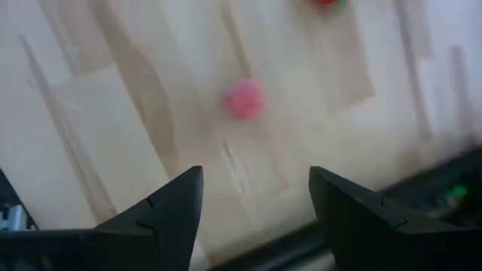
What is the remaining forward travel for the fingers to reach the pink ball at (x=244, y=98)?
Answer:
Around 3.2 inches forward.
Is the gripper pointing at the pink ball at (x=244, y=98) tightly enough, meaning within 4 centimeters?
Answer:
Yes.
